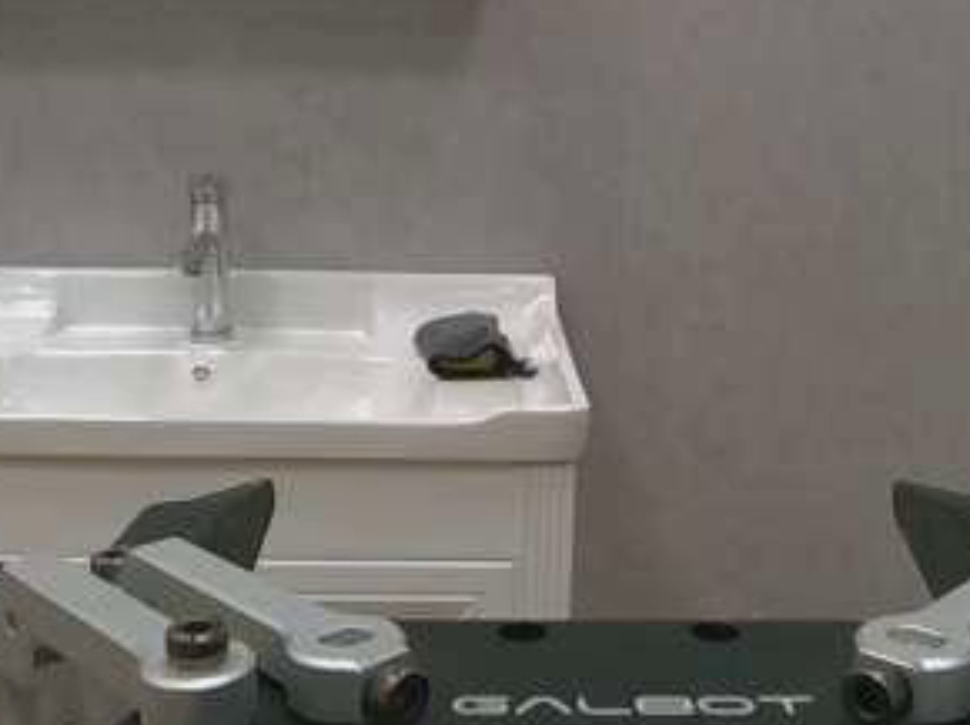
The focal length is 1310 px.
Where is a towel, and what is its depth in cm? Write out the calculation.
Position in the image: (463, 349)
Endpoints: (416, 345), (510, 345)
Apparent size = 510 − 416 = 94 px
Actual size ≈ 10.3 cm
Distance = focal length × actual size ÷ apparent size = 1310 × 10.3 ÷ 94 = 143.5 cm
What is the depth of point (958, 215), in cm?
159.8
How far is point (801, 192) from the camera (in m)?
1.59
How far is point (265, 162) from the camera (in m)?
1.55
